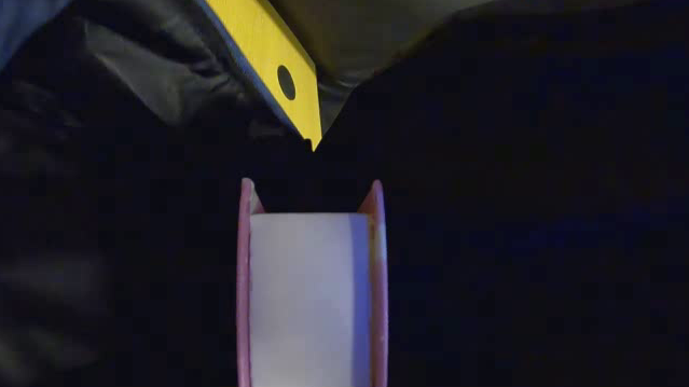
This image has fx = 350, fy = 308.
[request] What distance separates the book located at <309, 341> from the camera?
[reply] 7.0 cm
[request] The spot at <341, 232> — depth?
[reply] 8.2 cm
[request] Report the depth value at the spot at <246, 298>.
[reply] 7.2 cm
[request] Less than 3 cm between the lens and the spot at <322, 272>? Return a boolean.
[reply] false
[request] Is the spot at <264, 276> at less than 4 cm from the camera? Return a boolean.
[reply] false
